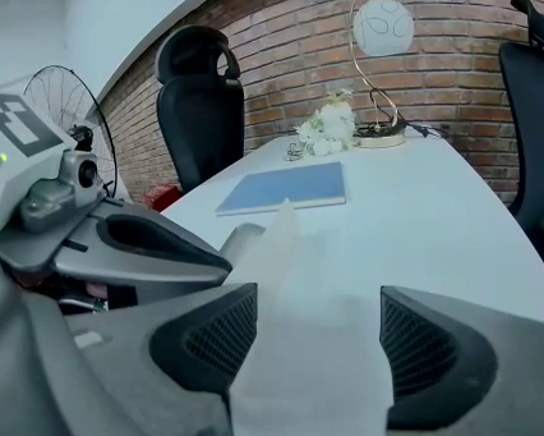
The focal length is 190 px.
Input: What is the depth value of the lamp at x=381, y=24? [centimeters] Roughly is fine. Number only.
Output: 21
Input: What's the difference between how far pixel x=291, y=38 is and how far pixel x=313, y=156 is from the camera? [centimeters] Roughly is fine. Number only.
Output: 10
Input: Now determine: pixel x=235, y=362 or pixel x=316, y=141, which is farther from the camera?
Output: pixel x=316, y=141
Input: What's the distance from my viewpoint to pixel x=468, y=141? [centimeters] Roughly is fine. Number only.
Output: 43
